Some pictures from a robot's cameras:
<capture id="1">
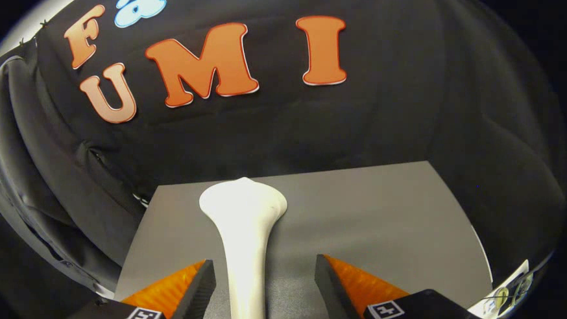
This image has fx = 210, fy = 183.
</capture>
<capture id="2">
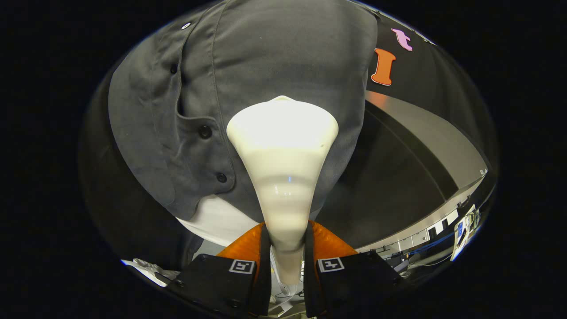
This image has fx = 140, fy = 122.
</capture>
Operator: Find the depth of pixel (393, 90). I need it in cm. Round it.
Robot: roughly 66 cm
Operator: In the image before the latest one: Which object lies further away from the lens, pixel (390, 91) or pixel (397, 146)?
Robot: pixel (397, 146)
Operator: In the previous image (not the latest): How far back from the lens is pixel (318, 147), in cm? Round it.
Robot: roughly 100 cm
